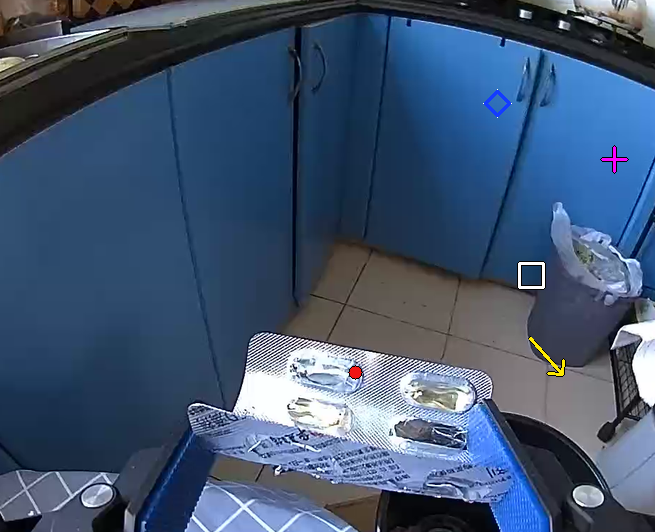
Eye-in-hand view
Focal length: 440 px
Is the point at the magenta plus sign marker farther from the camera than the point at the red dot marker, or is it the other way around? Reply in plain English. Out of the point at the magenta plus sign marker and the point at the red dot marker, the one further from the camera is the point at the magenta plus sign marker.
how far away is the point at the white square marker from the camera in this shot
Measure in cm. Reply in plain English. The camera is separated from the point at the white square marker by 123.5 cm.
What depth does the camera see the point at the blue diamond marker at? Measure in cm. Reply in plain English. The camera sees the point at the blue diamond marker at a depth of 98.0 cm.
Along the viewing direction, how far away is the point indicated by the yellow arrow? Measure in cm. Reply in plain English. As far as I can tell, the point indicated by the yellow arrow is 105.7 cm from the camera.
